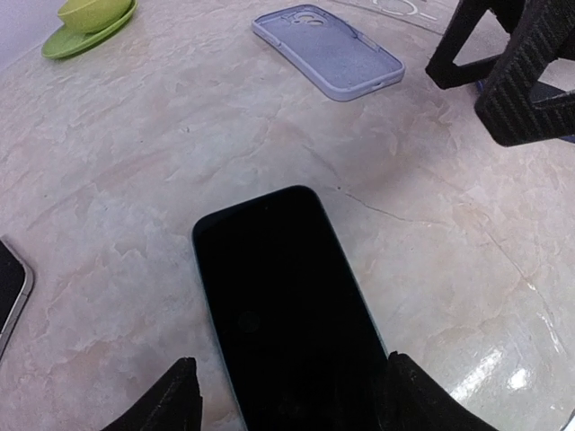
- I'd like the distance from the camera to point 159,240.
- ~0.172 m.
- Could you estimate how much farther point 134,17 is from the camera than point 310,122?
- ~0.125 m.
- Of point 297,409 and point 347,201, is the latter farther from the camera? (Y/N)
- Y.
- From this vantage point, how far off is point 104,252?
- ~0.170 m.
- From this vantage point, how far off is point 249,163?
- ~0.195 m.
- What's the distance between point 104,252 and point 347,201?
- ~0.148 m.
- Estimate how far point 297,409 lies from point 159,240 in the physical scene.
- ~0.117 m.
